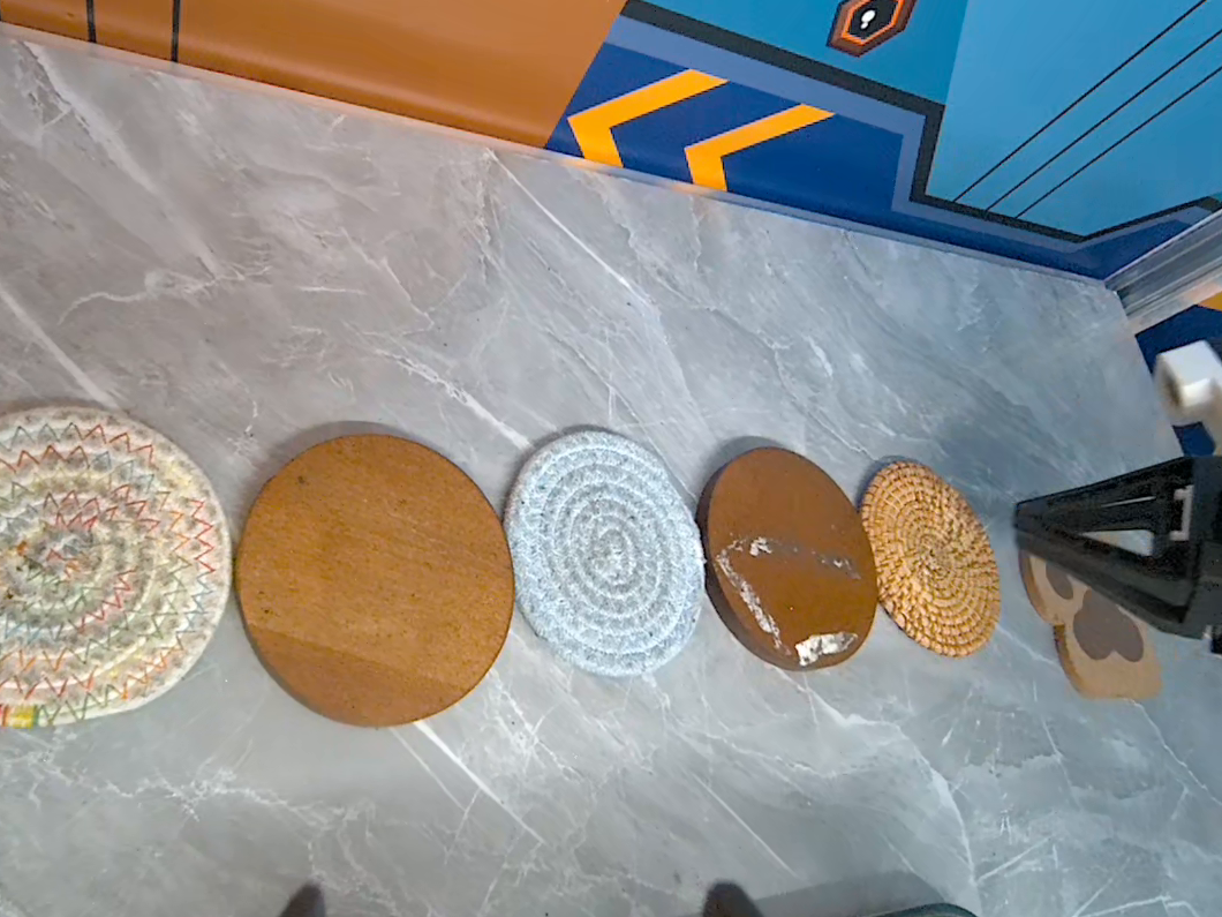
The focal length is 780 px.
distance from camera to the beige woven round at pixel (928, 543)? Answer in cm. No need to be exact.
45 centimeters from the camera.
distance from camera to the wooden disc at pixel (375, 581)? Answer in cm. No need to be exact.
30 centimeters from the camera.
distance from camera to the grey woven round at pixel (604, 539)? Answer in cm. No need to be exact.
36 centimeters from the camera.
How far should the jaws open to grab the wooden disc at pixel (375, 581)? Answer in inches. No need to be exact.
4 inches, roughly.
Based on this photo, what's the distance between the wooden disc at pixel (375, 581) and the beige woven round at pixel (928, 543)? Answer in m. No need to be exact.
Estimated: 0.33 meters.
